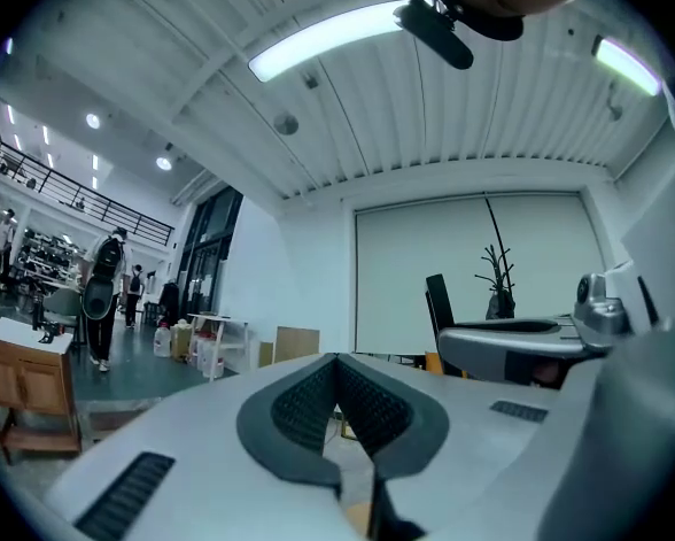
Depth-wise, of the spot at (350,273) and the spot at (260,263), the nearer is the spot at (350,273).
Depth-wise, of the spot at (460,325) and the spot at (388,167), the nearer is the spot at (460,325).
Depth-wise, of the spot at (363,250) and the spot at (261,123), the nearer is the spot at (261,123).
